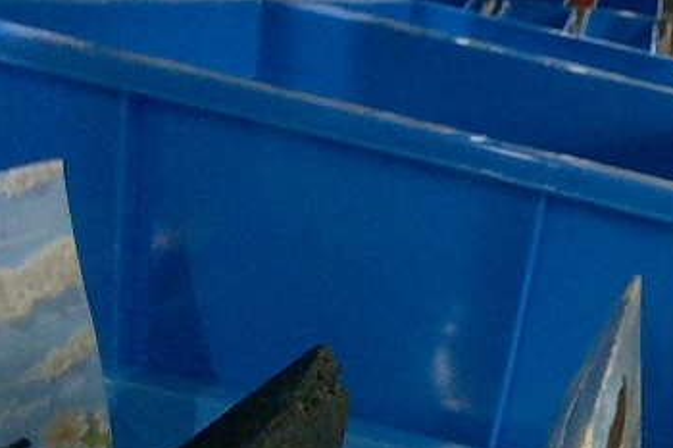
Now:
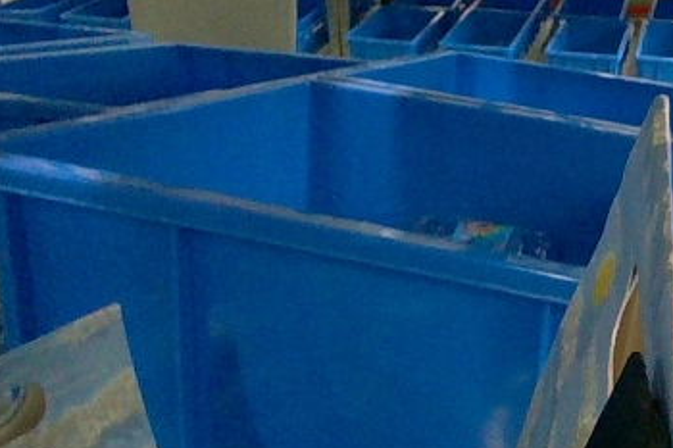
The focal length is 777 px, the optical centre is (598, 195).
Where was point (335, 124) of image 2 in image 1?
[285, 48]
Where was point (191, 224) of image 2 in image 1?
[145, 90]
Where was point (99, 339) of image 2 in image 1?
[36, 196]
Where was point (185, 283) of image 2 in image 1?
[131, 161]
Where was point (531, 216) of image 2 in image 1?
hidden
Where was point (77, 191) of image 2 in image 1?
[8, 46]
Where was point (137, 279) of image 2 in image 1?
[74, 156]
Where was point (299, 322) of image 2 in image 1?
[260, 210]
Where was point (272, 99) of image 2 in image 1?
[219, 11]
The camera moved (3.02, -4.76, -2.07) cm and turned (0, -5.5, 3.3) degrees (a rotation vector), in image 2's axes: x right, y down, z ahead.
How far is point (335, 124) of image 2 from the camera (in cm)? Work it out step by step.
Match in image 1: (285, 48)
Lens distortion: small
Without the rotation = (285, 48) rotated by (0, 5.5, -3.3) degrees = (361, 68)
Disparity in y = 68 - 124 = -56 px
Pixels from centre = 68 - 195 = -127 px
Depth = (focal length * move down - pixels from centre * move ahead) / disparity = (777 * (-4.76) - (-127) * (-2.07)) / (-56) = (-3698.52 - 262.89) / (-56) = -3961.41 / (-56) = 70.7 cm
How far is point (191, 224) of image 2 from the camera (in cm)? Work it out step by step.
Match in image 1: (145, 90)
Lens distortion: small
Without the rotation = (145, 90) rotated by (0, 5.5, -3.3) degrees = (235, 118)
Disparity in y = 118 - 224 = -106 px
Pixels from centre = 118 - 195 = -77 px
Depth = (focal length * move down - pixels from centre * move ahead) / disparity = (777 * (-4.76) - (-77) * (-2.07)) / (-106) = (-3698.52 - 159.39) / (-106) = -3857.91 / (-106) = 36.4 cm
